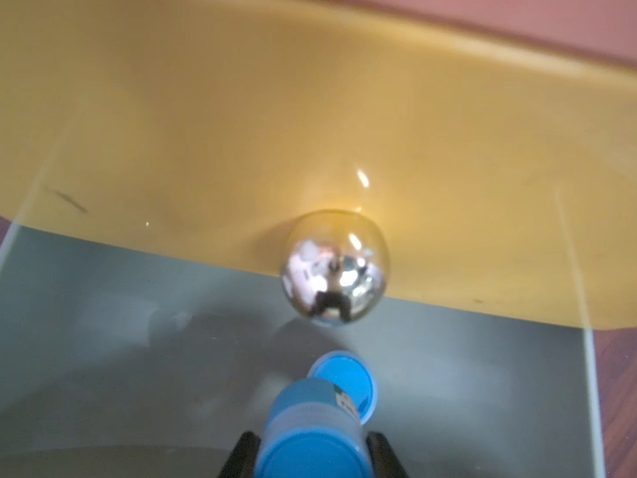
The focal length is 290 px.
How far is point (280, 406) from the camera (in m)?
0.090
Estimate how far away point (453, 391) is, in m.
0.166
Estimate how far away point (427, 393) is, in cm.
16.7
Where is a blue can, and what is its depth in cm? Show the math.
Location: (314, 473)
Edge pixels: (261, 444), (365, 444)
Apparent span = 365 - 261 = 104 px
Actual span: about 2.8 cm
Distance = focal length * actual span / apparent span = 290 * 2.8 / 104 = 7.8 cm
